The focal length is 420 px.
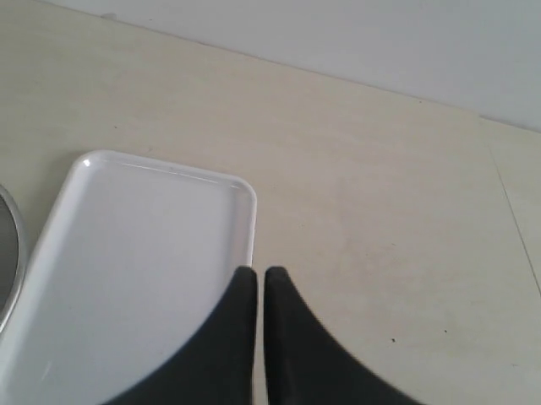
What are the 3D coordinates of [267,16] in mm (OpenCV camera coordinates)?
(-1, -229, 568)

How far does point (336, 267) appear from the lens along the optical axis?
45.0 cm

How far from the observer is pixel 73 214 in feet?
1.340

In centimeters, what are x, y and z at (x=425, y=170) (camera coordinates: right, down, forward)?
(21.8, -2.0, 57.9)

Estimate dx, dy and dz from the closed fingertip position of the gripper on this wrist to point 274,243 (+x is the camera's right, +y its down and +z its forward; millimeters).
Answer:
(7, 31, 327)

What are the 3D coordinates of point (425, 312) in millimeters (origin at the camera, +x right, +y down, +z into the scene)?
(167, 135, 444)

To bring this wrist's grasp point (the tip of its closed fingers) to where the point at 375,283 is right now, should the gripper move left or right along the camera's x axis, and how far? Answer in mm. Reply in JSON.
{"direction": "right", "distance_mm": 117}

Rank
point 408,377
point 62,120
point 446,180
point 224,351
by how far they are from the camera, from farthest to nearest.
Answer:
1. point 446,180
2. point 62,120
3. point 408,377
4. point 224,351

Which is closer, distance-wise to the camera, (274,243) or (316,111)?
(274,243)

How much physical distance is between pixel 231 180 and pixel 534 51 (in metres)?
0.464

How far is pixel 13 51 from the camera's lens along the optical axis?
1.677 feet

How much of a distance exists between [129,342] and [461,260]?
37.8 cm

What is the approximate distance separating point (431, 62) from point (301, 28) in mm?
199

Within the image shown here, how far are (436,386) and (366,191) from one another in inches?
8.87

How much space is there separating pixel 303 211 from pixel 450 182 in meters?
0.231

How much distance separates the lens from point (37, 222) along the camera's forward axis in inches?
15.56

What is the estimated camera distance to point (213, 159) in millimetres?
495

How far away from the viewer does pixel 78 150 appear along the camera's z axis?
0.453 metres

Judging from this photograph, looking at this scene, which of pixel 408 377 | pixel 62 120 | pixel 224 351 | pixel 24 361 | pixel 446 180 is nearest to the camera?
pixel 224 351

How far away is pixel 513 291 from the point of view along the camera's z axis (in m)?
0.491

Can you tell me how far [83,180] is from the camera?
43.1 cm

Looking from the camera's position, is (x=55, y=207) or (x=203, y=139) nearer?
(x=55, y=207)

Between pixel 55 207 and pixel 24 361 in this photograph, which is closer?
pixel 24 361

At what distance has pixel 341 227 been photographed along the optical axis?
484mm

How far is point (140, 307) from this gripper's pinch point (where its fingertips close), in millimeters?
288

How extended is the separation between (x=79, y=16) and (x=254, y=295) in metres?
0.606

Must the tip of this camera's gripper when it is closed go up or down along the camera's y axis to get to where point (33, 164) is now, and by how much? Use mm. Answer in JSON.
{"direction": "up", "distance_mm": 53}
